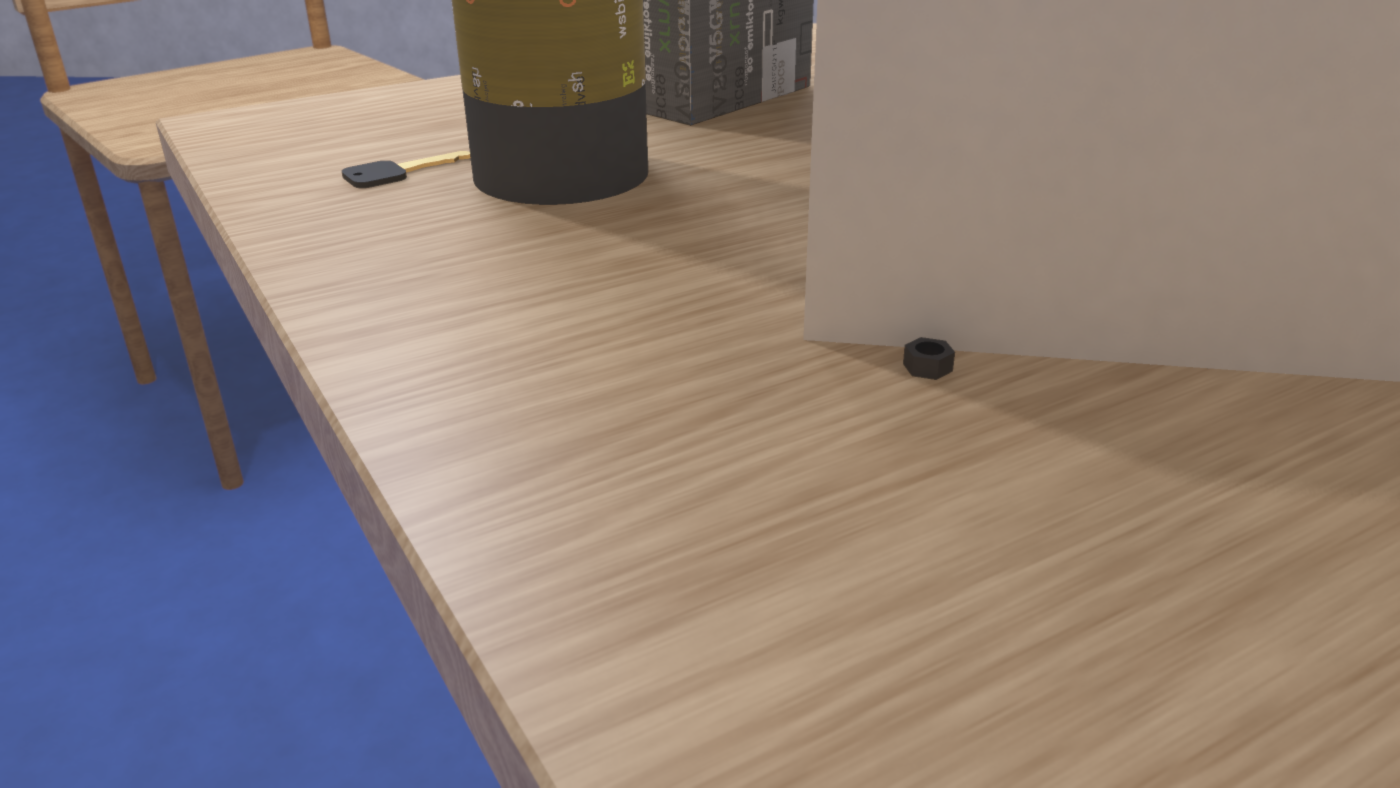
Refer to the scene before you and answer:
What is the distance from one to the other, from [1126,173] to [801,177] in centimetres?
19.0

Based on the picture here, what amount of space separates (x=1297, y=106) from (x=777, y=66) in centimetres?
32.5

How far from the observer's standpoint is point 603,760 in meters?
0.20

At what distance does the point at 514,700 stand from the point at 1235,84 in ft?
0.77

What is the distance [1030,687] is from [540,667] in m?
0.10

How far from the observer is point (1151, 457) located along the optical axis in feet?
0.94

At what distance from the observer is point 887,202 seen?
31.7 centimetres

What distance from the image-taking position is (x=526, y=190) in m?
0.45

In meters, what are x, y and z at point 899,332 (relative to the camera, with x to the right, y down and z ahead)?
(0.061, -0.019, 0.337)

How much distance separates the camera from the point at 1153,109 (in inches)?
11.50

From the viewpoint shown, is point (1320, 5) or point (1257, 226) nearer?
point (1320, 5)

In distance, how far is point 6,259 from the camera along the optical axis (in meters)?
2.18

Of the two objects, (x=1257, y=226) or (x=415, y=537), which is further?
(x=1257, y=226)

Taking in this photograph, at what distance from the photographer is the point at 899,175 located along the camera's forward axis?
313 mm

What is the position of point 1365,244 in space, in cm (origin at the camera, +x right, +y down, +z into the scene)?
(18.1, -4.1, 30.0)

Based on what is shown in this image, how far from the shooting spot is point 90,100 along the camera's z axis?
147.6cm

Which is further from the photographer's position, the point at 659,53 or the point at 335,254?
the point at 659,53

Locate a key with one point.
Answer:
(393, 170)
